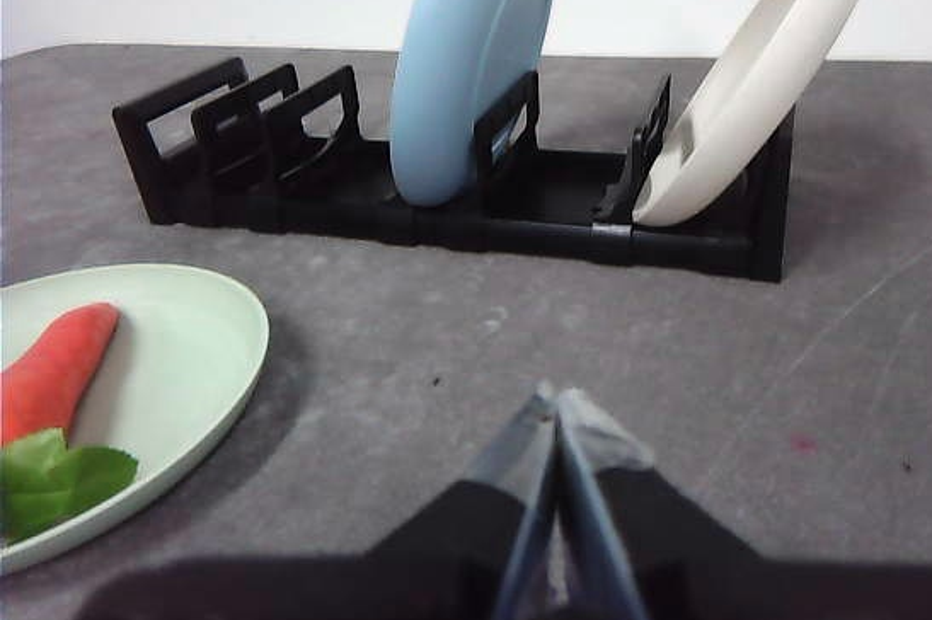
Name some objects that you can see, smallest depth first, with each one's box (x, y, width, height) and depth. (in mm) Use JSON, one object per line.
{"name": "red toy carrot", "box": [0, 303, 119, 142], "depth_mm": 310}
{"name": "white plate", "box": [0, 264, 268, 308], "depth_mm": 376}
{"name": "black dish rack", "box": [112, 58, 682, 223], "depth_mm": 487}

